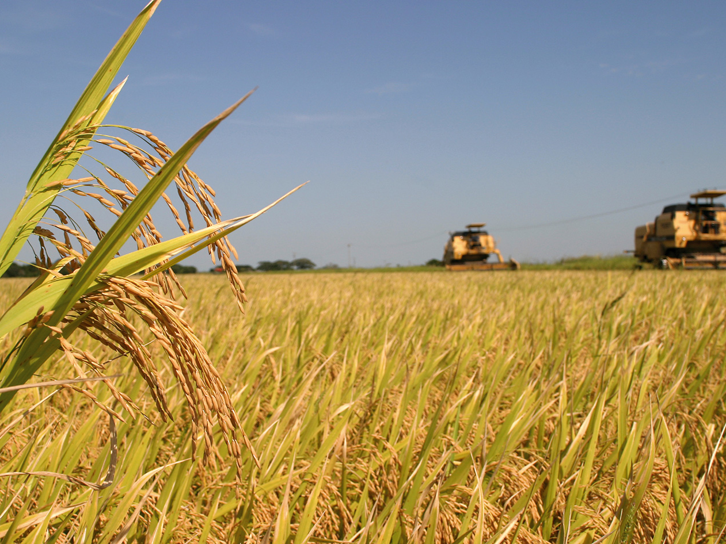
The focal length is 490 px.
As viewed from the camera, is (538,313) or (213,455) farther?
(538,313)

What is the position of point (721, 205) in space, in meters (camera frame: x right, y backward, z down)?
(12.07, -16.80, -2.25)

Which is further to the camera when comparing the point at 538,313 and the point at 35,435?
the point at 538,313

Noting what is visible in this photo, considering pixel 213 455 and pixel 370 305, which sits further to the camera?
pixel 370 305

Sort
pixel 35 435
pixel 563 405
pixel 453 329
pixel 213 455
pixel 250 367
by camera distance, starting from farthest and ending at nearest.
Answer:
pixel 453 329
pixel 250 367
pixel 563 405
pixel 35 435
pixel 213 455

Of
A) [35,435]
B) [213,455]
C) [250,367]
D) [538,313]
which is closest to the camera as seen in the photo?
[213,455]

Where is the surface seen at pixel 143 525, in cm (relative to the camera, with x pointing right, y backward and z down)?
(-46, -104, 54)

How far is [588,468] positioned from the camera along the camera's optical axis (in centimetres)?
125

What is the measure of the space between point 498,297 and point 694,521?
4355 mm

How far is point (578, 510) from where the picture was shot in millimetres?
1007

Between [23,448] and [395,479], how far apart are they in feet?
3.20

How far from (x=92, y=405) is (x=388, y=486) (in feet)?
3.50

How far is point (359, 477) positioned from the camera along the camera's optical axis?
1.23m

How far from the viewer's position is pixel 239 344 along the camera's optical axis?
254 centimetres

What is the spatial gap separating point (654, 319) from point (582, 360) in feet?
3.98

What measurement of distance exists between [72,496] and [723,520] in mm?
1524

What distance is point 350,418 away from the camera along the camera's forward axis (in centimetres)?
151

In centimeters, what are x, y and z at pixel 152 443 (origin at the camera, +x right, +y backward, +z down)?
(-57, -133, 47)

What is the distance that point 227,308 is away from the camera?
3.86m

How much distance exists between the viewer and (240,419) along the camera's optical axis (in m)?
1.54

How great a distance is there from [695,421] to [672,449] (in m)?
0.55

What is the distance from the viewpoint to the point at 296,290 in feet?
21.3

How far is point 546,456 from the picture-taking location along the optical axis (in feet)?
4.52
